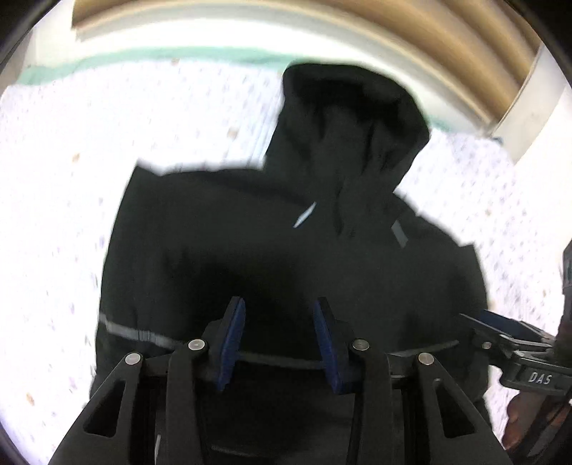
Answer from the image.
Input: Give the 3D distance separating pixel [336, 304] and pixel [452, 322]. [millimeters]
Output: Somewhere around 199 millimeters.
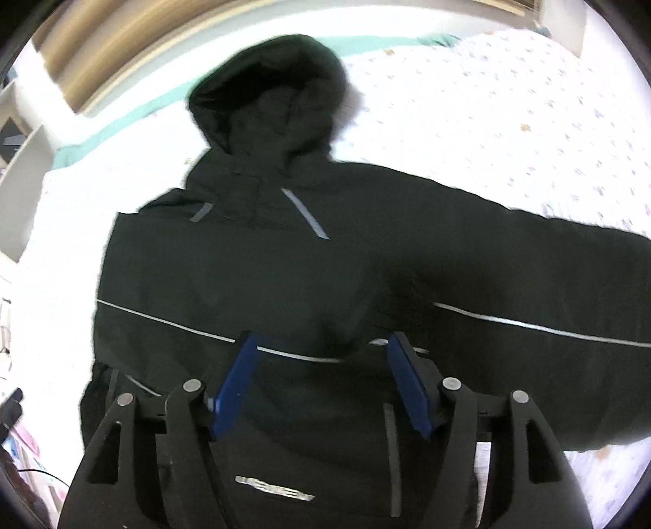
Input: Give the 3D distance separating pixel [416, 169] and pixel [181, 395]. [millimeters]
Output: Somewhere around 340 millimeters.
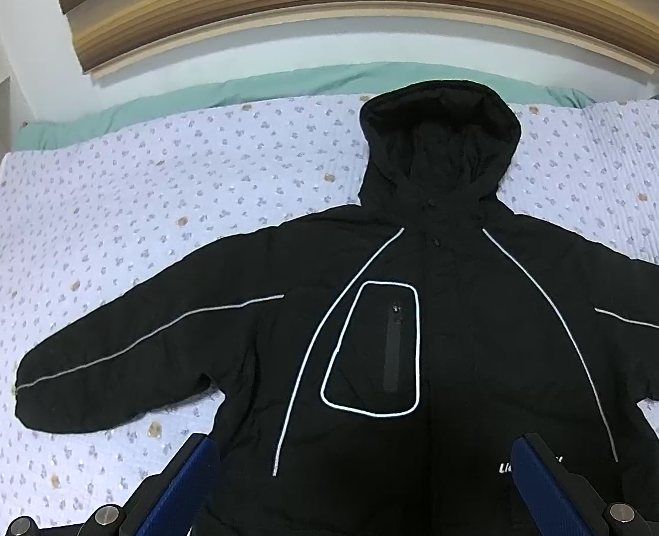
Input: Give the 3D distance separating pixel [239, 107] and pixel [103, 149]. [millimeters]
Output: Somewhere around 357 millimeters.
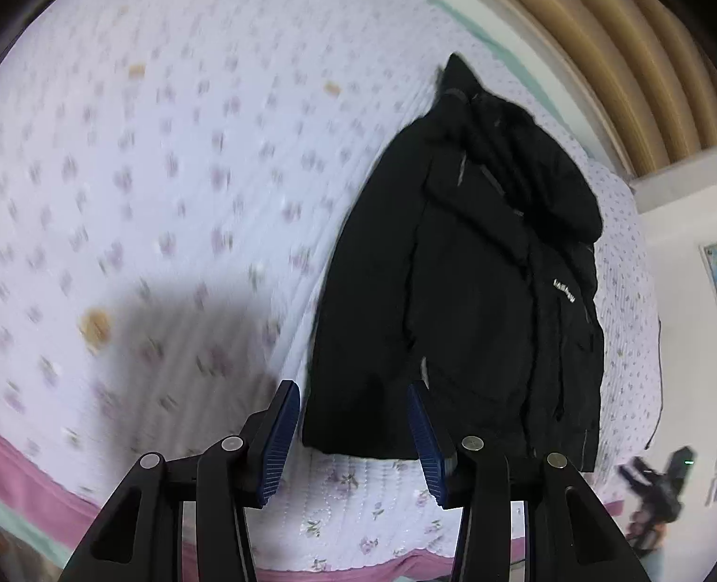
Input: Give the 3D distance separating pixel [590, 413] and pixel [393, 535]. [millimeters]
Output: Somewhere around 440 millimeters.
